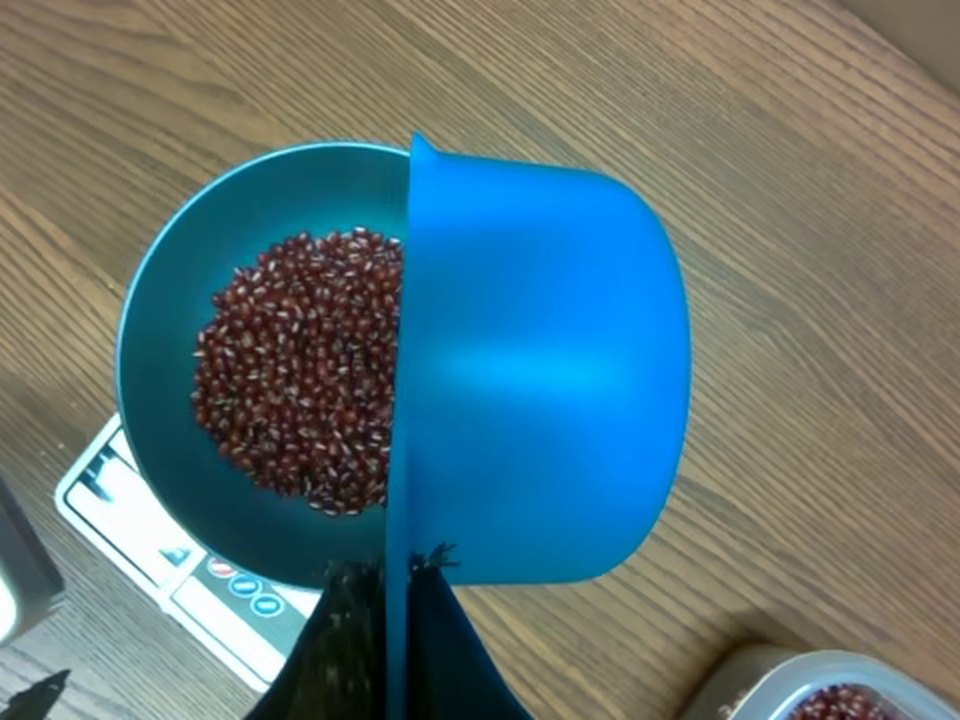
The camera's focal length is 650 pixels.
The along-axis distance from the fingertips to the white scale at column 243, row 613 works out to 16.5 centimeters.
In the plane perpendicular to the gripper's axis, the tool must move to align with the blue bowl at column 327, row 187 by 3.4 centimeters to the left and 2.3 centimeters up.
The left/right displacement of the white scale relative to the tool tip is 8.0 centimeters to the left.
The camera is separated from the blue bowl at column 327, row 187 by 27.0 centimeters.
